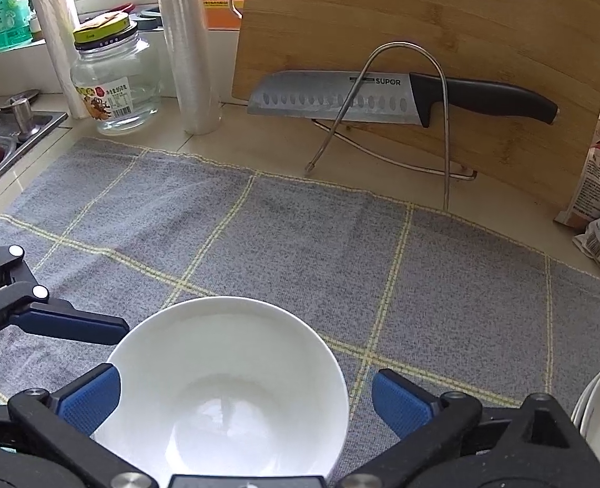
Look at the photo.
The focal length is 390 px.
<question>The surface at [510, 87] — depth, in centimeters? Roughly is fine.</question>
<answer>It's 27 centimeters away.</answer>
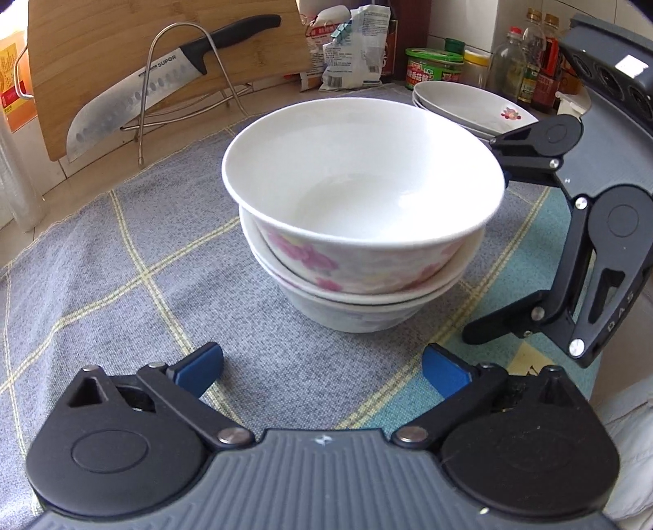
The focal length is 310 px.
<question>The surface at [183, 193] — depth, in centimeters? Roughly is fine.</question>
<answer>It's 25 centimeters away.</answer>
